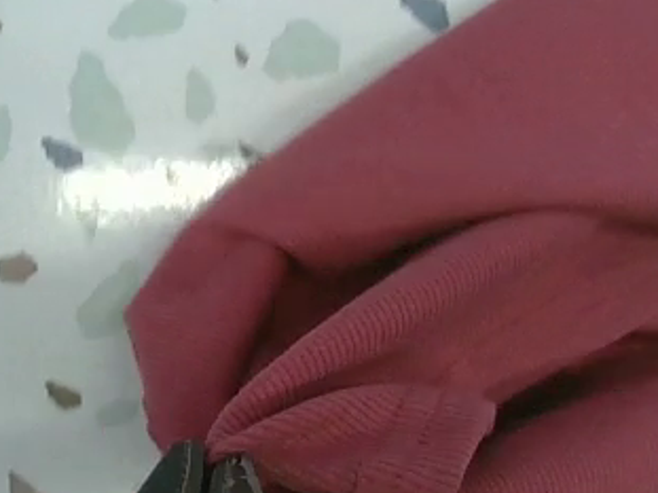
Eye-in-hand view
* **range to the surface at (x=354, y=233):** 21.1 cm
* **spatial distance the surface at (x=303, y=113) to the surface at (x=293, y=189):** 3.0 cm
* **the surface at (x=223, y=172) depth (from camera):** 22.3 cm
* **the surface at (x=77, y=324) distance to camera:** 21.1 cm
